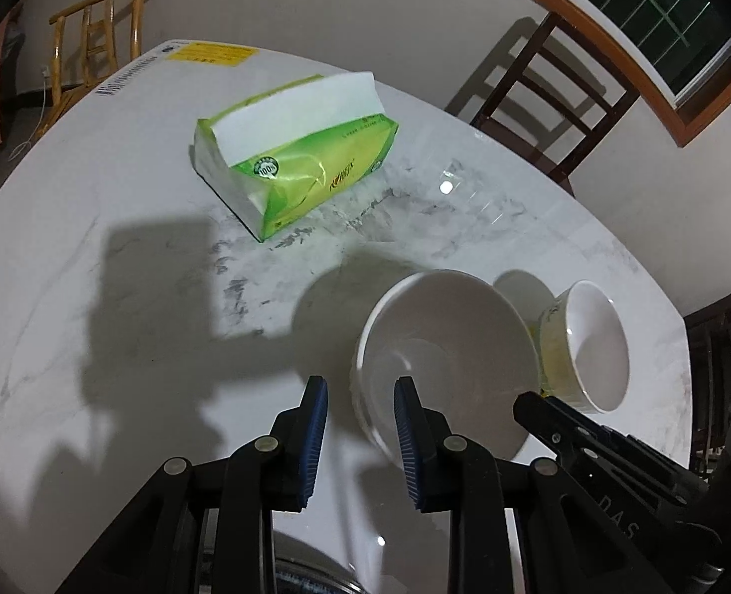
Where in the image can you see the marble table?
(90, 227)

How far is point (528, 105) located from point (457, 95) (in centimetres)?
23.5

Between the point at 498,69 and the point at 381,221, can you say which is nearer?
the point at 381,221

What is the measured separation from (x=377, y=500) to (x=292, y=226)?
7.83 inches

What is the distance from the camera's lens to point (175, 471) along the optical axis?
0.060 metres

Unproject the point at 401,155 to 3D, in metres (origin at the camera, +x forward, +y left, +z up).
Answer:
(0.289, -0.037, 0.145)

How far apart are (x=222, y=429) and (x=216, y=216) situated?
0.150m

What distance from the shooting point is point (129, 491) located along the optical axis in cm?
11.6

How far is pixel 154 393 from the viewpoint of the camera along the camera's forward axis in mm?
148

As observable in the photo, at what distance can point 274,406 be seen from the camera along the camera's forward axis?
16.9cm

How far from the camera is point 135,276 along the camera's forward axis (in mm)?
168

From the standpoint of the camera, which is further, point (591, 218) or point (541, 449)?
point (591, 218)

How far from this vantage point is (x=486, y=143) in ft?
1.174

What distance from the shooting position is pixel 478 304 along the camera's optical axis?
0.176 meters

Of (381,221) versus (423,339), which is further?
(381,221)

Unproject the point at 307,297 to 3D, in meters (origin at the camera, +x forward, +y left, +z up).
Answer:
(0.202, 0.038, 0.000)

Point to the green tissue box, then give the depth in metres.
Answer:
(296, 155), 0.174 metres

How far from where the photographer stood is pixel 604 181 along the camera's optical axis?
0.835 metres

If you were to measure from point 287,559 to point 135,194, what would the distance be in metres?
0.279

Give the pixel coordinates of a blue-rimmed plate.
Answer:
(313, 585)
